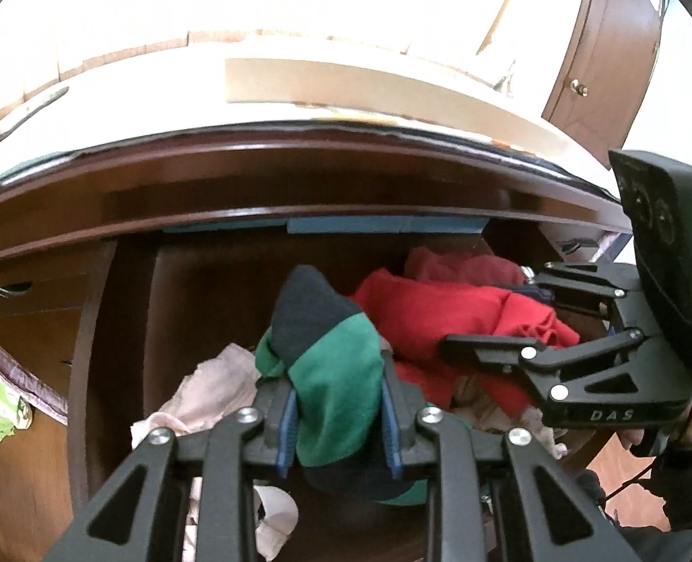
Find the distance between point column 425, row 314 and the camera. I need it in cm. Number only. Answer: 17.0
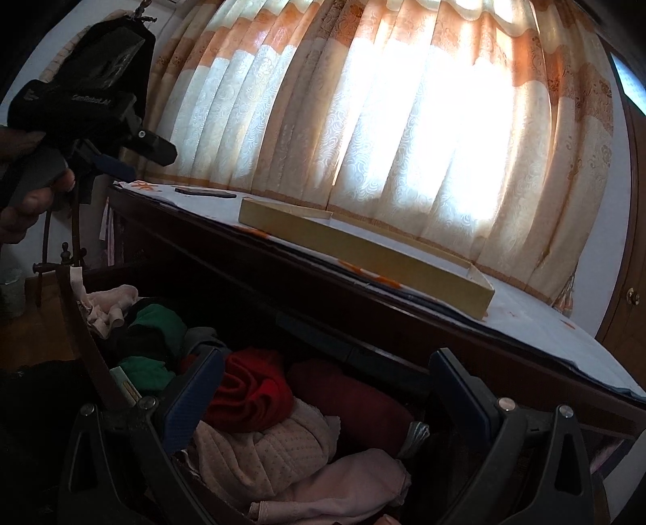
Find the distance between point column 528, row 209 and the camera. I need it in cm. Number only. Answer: 46.2
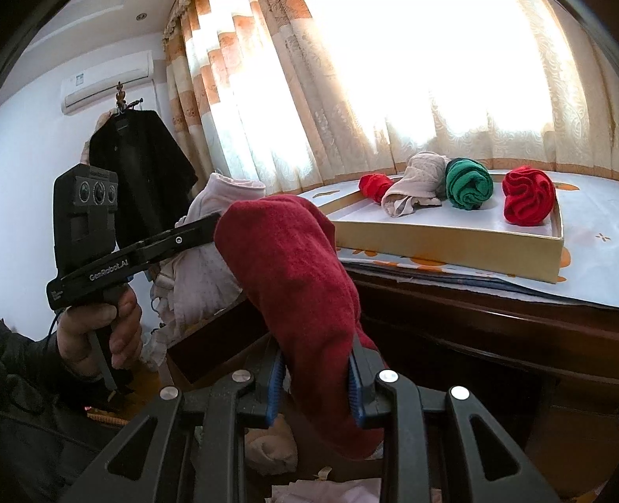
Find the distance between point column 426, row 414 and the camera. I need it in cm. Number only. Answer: 6.0
